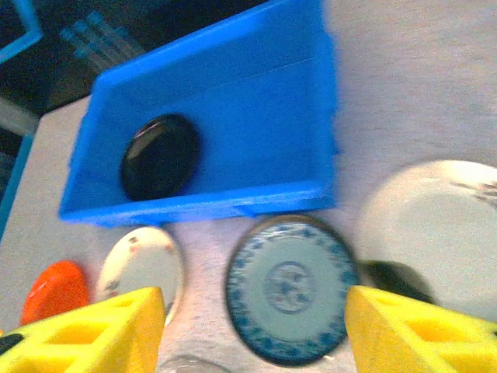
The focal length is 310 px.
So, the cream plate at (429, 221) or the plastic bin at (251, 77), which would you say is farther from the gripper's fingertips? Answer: the plastic bin
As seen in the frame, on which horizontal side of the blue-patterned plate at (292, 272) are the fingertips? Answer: left
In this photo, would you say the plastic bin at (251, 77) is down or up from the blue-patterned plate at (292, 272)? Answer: up
